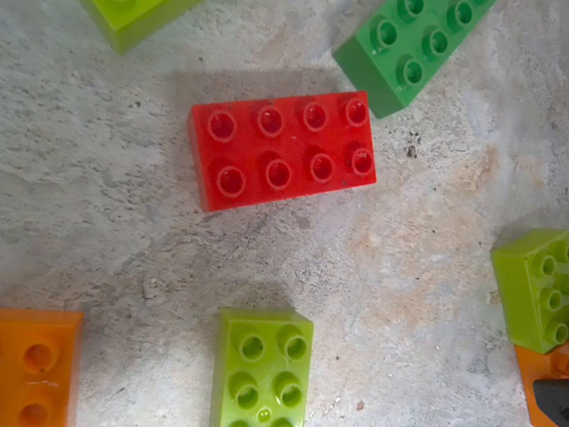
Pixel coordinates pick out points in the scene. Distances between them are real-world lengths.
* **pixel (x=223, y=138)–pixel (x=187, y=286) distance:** 5 centimeters
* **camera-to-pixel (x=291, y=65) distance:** 15 centimeters
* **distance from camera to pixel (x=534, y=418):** 19 centimeters
